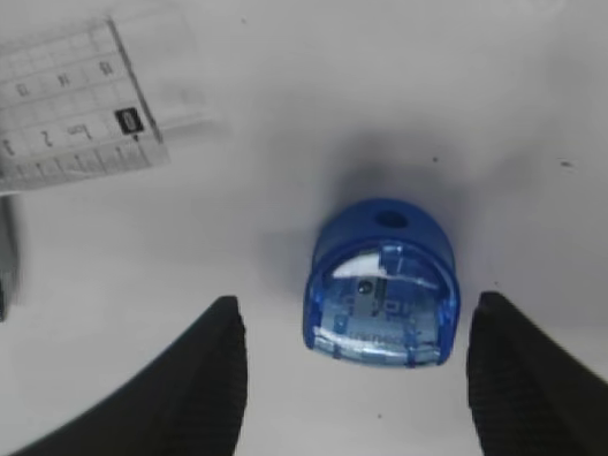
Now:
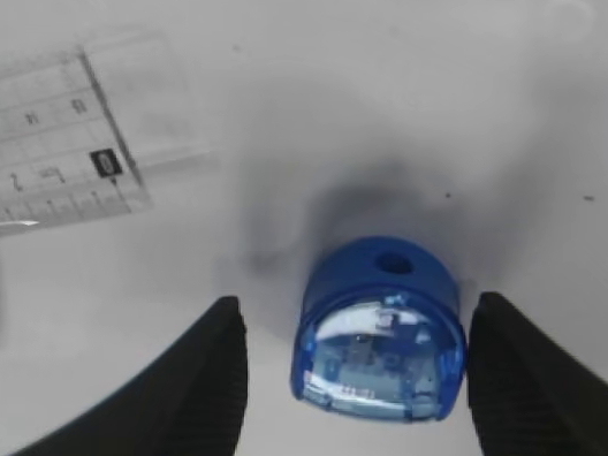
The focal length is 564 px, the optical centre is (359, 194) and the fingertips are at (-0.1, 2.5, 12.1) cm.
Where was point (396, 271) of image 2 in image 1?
[394, 225]
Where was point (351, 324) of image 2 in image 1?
[356, 274]
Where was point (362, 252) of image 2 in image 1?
[363, 210]
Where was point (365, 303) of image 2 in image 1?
[367, 254]
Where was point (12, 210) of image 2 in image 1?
[42, 164]
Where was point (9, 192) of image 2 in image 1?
[40, 148]
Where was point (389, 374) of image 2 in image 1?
[392, 325]
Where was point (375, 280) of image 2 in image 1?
[376, 233]
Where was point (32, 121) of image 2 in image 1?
[64, 82]
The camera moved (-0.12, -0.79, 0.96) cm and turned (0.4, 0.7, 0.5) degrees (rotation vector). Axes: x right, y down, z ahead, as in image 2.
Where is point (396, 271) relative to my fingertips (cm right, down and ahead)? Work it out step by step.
In image 1: (394, 225)
Lens distortion: small
Without the rotation = (394, 225) rotated by (-0.4, -0.7, -0.5) degrees = (387, 229)
Parallax in y = 229 − 271 = -42 px
Pixels from centre = 229 − 194 = 35 px
Depth = (focal length × move down − pixels from centre × move ahead) ÷ parallax = (564 × (-0.79) − 35 × 0.96) ÷ (-42) = (-445.56 − 33.6) ÷ (-42) = -479.16 ÷ (-42) = 11.4 cm
Right of the camera = (x − centre x) × depth ÷ focal length = (396 − 359) × 11.4 ÷ 564 = 0.7 cm
Down from the camera = (y − centre y) × depth ÷ focal length = (271 − 194) × 11.4 ÷ 564 = 1.6 cm
Offset = (right, down, depth) − fingertips = (0.7, 1.6, 11.4) − (-0.1, 2.5, 12.1) = (0.8, -0.9, -0.7) cm
If I closed now, would that point be between the fingertips? maybe
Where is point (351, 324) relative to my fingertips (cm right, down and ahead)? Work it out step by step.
In image 1: (356, 274)
Lens distortion: small
Without the rotation = (356, 274) rotated by (-0.4, -0.7, -0.5) degrees = (350, 278)
Parallax in y = 278 − 324 = -46 px
Pixels from centre = 278 − 194 = 84 px
Depth = (focal length × move down − pixels from centre × move ahead) ÷ parallax = (564 × (-0.79) − 84 × 0.96) ÷ (-46) = (-445.56 − 80.64) ÷ (-46) = -526.2 ÷ (-46) = 11.4 cm
Right of the camera = (x − centre x) × depth ÷ focal length = (351 − 359) × 11.4 ÷ 564 = -0.2 cm
Down from the camera = (y − centre y) × depth ÷ focal length = (324 − 194) × 11.4 ÷ 564 = 2.6 cm
Offset = (right, down, depth) − fingertips = (-0.2, 2.6, 11.4) − (-0.1, 2.5, 12.1) = (-0.1, 0.1, -0.7) cm
If I closed now, would that point be between the fingertips? yes
